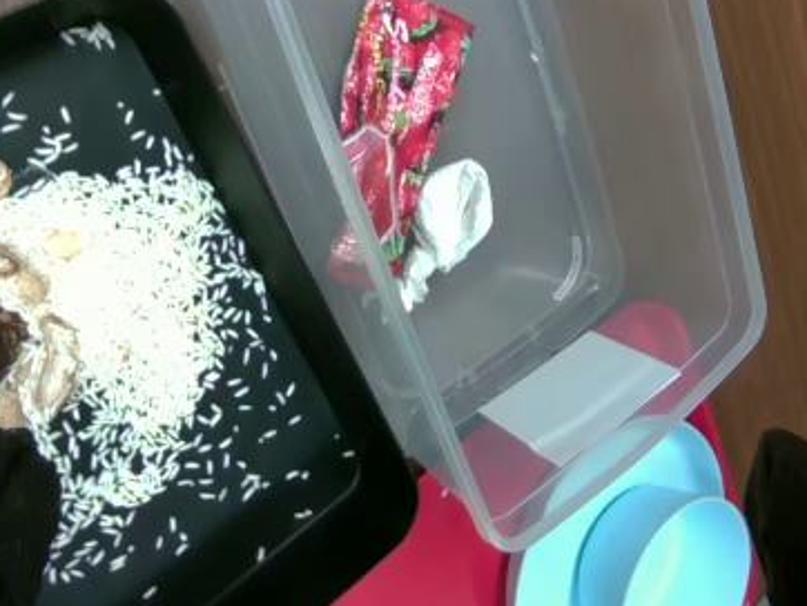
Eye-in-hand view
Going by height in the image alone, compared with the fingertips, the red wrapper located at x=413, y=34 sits higher.
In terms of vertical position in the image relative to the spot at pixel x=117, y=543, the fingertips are further up.
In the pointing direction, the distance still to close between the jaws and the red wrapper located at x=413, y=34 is 10 in.
